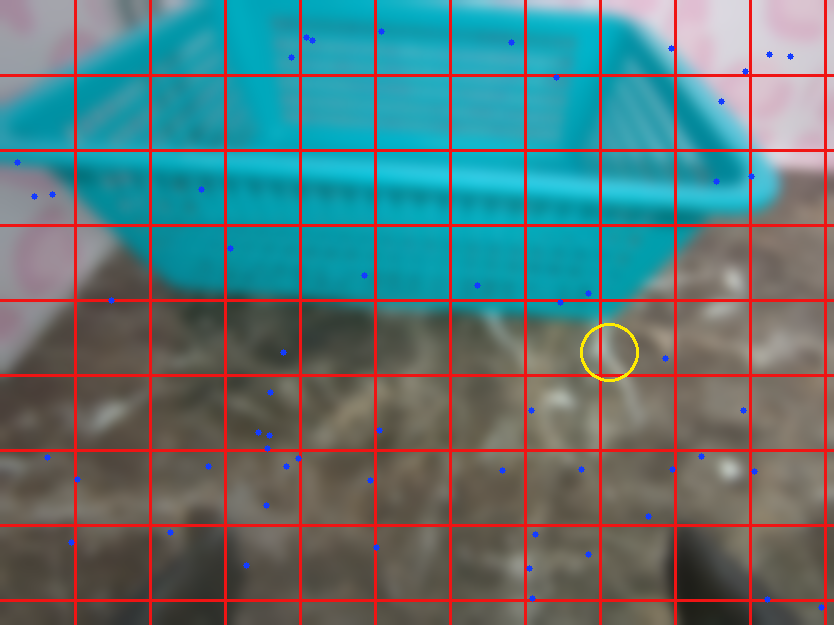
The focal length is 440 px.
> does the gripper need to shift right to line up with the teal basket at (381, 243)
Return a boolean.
false
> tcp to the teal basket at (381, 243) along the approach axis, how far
147 mm
